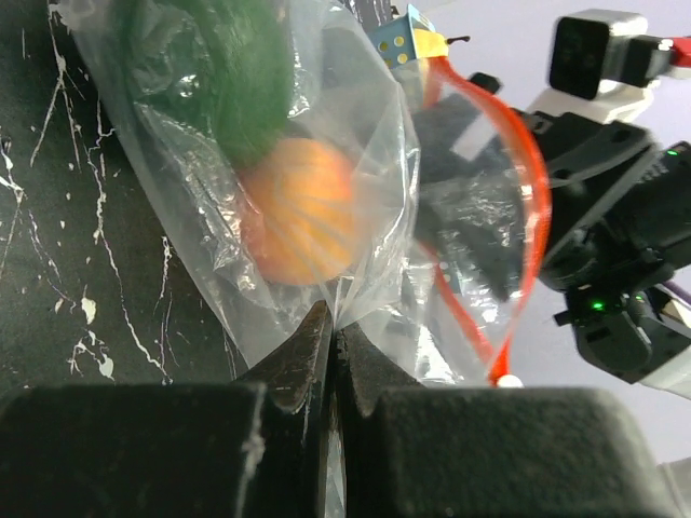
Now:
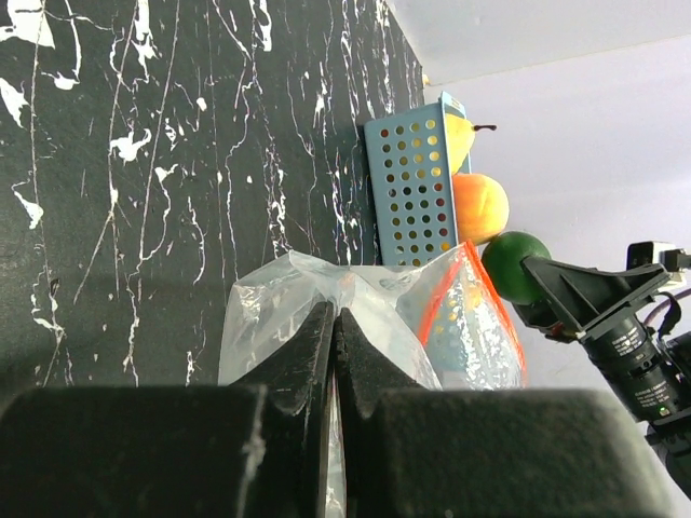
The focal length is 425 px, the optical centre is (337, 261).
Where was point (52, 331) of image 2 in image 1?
[10, 189]
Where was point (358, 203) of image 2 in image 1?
hidden
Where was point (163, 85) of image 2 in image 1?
out of view
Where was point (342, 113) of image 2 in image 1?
hidden
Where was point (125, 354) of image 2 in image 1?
[95, 227]
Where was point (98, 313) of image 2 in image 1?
[60, 181]
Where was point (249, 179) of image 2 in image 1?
hidden
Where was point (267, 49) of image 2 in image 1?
out of view
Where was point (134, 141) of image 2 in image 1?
[76, 11]
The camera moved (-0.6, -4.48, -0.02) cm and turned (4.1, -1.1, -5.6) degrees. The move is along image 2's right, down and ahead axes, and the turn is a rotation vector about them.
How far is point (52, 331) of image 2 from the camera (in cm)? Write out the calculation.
Match in image 1: (10, 189)
Lens distortion: small
Corrected for the turn = (10, 189) rotated by (-4.1, 1.1, 5.6) degrees = (33, 190)
Shift in y = 190 − 331 = -141 px
Pixels from centre = 190 − 261 = -71 px
Depth = (focal length × move down − pixels from centre × move ahead) / shift = (425 × (-4.48) − (-71) × (-0.02)) / (-141) = (-1904 − 1.42) / (-141) = -1905.42 / (-141) = 13.5 cm
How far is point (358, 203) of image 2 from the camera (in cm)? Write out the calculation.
Match in image 1: hidden, so can't triangulate
Estimated depth ≈ 40.6 cm
